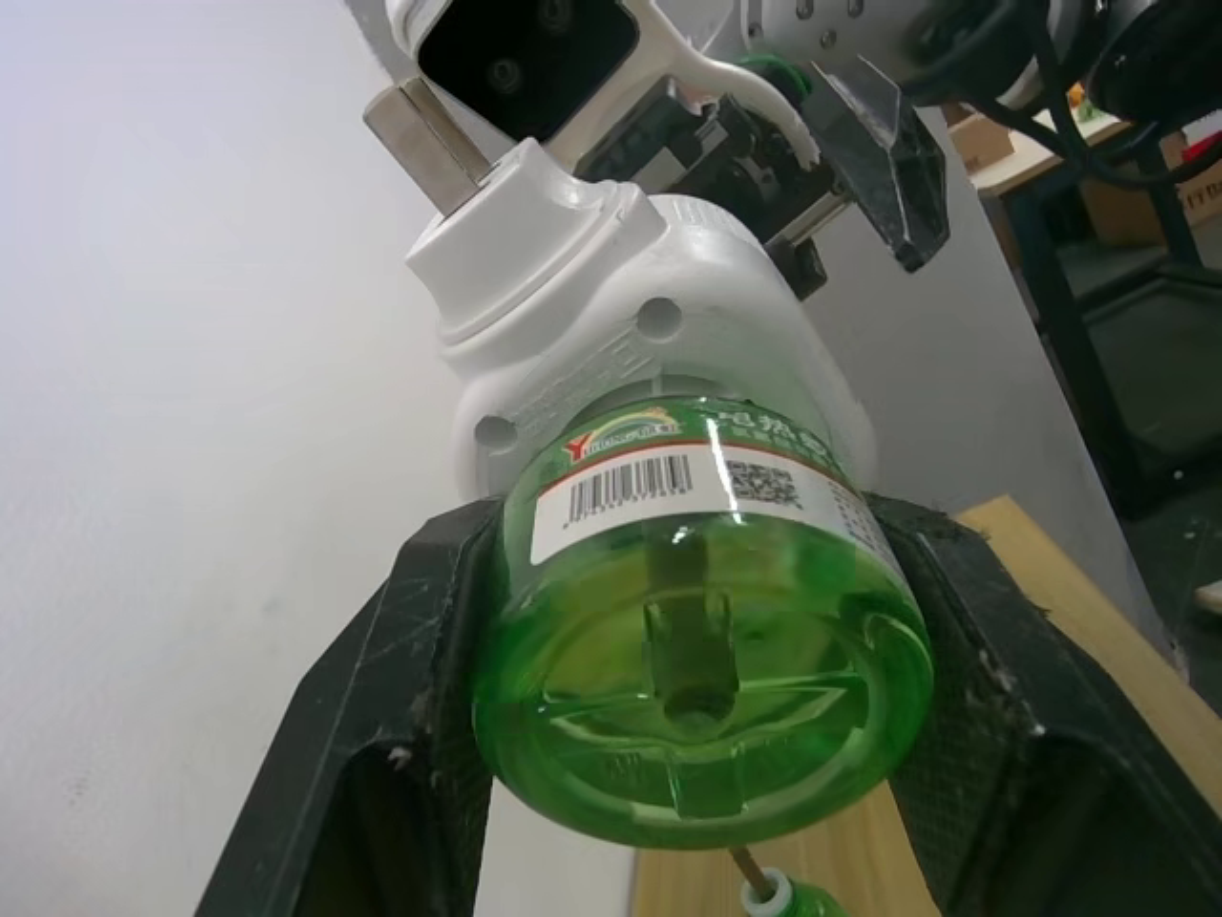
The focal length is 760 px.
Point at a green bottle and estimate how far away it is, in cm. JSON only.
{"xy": [707, 673], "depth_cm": 7.0}
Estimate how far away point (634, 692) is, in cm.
7.1
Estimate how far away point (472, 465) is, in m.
0.103
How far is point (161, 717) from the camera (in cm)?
32.8
